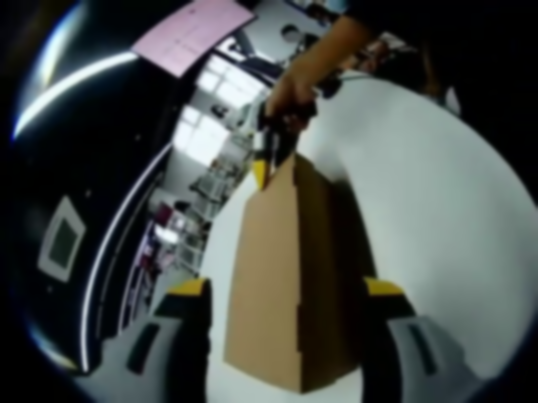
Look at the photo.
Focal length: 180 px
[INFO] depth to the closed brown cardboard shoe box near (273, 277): 6.7in
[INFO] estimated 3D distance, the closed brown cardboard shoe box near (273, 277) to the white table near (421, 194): 7.6in
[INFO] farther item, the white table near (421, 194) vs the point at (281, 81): the point at (281, 81)
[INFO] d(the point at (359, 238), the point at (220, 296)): 19.1in
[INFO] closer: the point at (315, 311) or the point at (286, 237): the point at (315, 311)
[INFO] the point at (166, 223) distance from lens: 116.3in
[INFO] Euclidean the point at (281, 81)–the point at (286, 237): 11.2in
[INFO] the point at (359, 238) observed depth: 8.4in
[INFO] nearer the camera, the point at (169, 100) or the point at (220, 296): the point at (220, 296)
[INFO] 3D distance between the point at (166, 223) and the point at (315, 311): 143.2in
